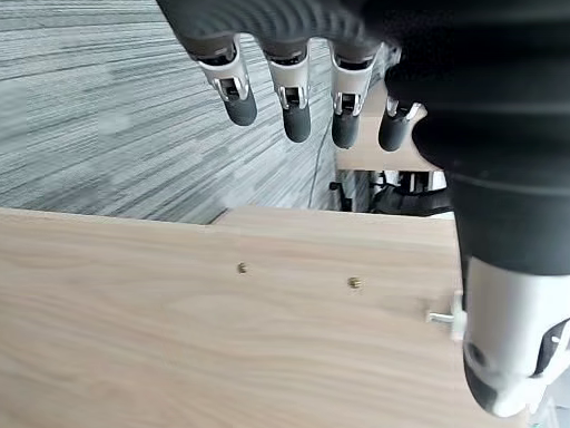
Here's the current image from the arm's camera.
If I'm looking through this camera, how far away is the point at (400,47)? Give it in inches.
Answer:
2 in.
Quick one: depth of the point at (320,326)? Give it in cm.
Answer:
27 cm.
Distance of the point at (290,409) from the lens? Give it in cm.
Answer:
30 cm.
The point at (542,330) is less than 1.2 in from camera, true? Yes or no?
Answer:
No.
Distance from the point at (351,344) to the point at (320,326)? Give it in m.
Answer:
0.03 m.
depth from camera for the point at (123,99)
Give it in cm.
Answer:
90 cm.
